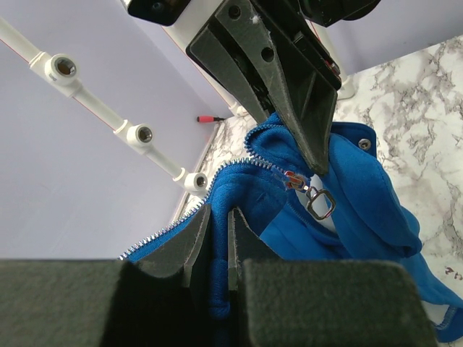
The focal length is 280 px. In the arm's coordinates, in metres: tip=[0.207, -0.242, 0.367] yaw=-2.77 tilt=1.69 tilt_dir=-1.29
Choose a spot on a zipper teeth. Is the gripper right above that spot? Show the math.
Zipper teeth: pixel (255, 160)
Spot straight below the gripper: (221, 212)
Gap right in the picture ~ 0.025 m
Gap up in the picture ~ 0.022 m
Picture right, in the arm's axes = (cos(yaw), sin(yaw)) = (cos(-2.77), sin(-2.77)) = (-0.932, -0.363)
Picture up, in the arm's axes = (-sin(yaw), cos(yaw)) = (0.363, -0.932)
Move = gap right * picture right + gap up * picture up = 0.025 * (-0.932, -0.363) + 0.022 * (0.363, -0.932) = (-0.015, -0.030) m
New position = tip + move = (0.207, -0.242) + (-0.015, -0.030) = (0.192, -0.272) m
Distance to move = sqrt((-0.015)**2 + (-0.030)**2) = 0.034 m
Lined up (within 0.02 m)? 0.034 >= 0.02, so no
